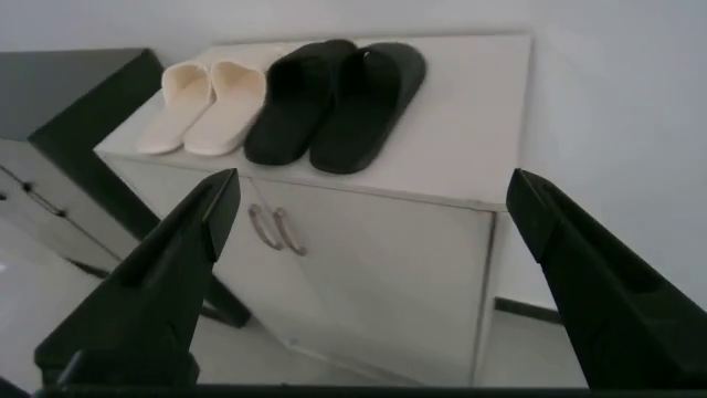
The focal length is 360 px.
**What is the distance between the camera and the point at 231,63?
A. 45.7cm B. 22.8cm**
A

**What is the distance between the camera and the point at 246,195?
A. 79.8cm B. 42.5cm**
B

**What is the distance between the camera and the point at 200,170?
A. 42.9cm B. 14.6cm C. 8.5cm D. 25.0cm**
A

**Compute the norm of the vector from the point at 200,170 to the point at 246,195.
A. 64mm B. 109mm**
A

